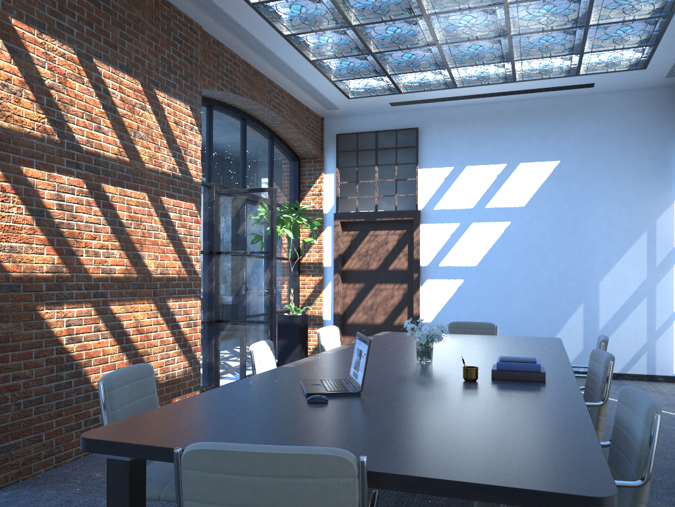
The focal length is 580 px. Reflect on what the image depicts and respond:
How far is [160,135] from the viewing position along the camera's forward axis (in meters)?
5.41

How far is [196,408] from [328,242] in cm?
703

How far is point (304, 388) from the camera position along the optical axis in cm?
296

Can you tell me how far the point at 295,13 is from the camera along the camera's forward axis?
19.1 ft

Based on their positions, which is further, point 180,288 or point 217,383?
point 217,383

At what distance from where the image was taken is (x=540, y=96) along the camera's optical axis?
330 inches

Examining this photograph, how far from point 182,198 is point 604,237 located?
5788 millimetres

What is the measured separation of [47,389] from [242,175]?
4395 millimetres

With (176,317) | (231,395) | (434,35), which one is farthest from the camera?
(434,35)

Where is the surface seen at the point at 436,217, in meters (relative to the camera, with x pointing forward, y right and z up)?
(8.92, 1.52, 0.90)

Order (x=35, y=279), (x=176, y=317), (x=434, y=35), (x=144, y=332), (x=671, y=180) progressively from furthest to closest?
(x=671, y=180) → (x=434, y=35) → (x=176, y=317) → (x=144, y=332) → (x=35, y=279)

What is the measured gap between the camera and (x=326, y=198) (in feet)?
31.2

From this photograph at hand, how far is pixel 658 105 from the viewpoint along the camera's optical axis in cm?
794

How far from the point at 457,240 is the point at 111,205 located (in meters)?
5.45

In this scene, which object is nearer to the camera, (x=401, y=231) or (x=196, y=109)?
(x=196, y=109)

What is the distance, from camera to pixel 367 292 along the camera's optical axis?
934cm

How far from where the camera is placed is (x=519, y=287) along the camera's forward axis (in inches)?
336

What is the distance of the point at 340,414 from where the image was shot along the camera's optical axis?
2.47 metres

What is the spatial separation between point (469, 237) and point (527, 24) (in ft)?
11.1

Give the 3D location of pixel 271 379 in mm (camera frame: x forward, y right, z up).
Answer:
(3339, -375, -584)

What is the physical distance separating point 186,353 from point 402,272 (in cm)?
426

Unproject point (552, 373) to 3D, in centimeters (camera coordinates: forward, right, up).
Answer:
(357, 131, -59)

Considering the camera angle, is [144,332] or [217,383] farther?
[217,383]
